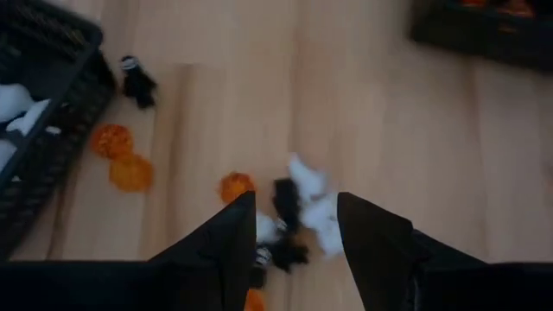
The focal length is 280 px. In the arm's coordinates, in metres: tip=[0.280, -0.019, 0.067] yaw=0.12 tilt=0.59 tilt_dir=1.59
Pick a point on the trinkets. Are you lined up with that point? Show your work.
Trinkets: pixel (301, 203)
Where the gripper would land: (289, 214)
Error right in the picture ≈ 0.008 m
Error up in the picture ≈ 0.007 m
Picture right, in the arm's axes = (cos(yaw), sin(yaw)) = (cos(0.12), sin(0.12)) = (0.993, 0.120)
Picture up, in the arm's axes = (-sin(yaw), cos(yaw)) = (-0.120, 0.993)
Move = error right × picture right + error up × picture up = 0.008 × (0.993, 0.120) + 0.007 × (-0.120, 0.993) = (0.007, 0.008) m
Goal = tip + move = (0.280, -0.019) + (0.007, 0.008) = (0.287, -0.011) m
Distance to move = √(0.007² + 0.008²) = 0.011 m
Lined up (within 0.02 m)? 0.011 < 0.02, so yes
